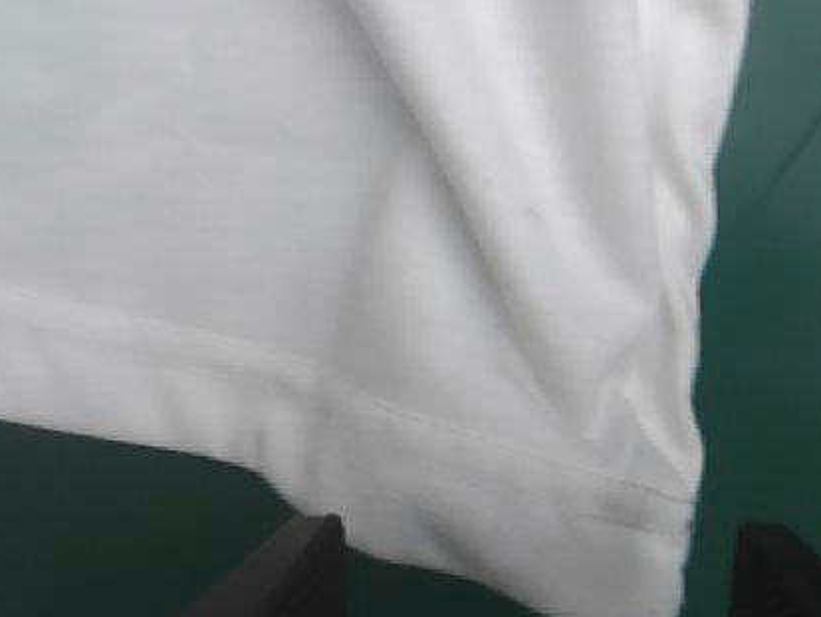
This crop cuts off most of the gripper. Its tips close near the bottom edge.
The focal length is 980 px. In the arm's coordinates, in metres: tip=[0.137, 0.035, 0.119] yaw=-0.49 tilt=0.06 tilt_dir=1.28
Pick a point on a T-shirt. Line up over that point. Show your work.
T-shirt: at (320, 195)
Spot straight below the gripper: (539, 470)
Error right in the picture ≈ -0.035 m
Error up in the picture ≈ 0.042 m
Picture right, in the arm's axes = (cos(yaw), sin(yaw)) = (cos(-0.49), sin(-0.49)) = (0.882, -0.471)
Picture up, in the arm's axes = (-sin(yaw), cos(yaw)) = (0.471, 0.882)
Move = error right × picture right + error up × picture up = -0.035 × (0.882, -0.471) + 0.042 × (0.471, 0.882) = (-0.011, 0.054) m
Goal = tip + move = (0.137, 0.035) + (-0.011, 0.054) = (0.126, 0.089) m
Distance to move = √((-0.011)² + 0.054²) = 0.055 m
Lined up to begin with (within 0.02 m)? 0.055 ≥ 0.02, so no
